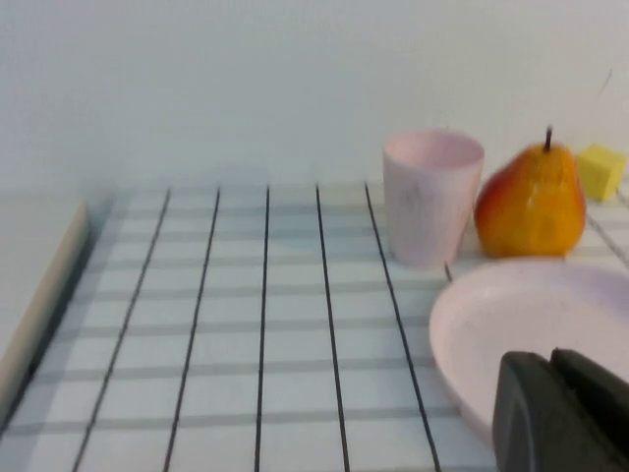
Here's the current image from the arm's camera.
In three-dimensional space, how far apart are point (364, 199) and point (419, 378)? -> About 0.236 metres.
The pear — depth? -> About 0.444 metres.
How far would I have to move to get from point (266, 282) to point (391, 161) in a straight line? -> About 0.133 metres.
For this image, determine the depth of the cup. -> About 0.444 metres.
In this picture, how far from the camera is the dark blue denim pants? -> Not visible.
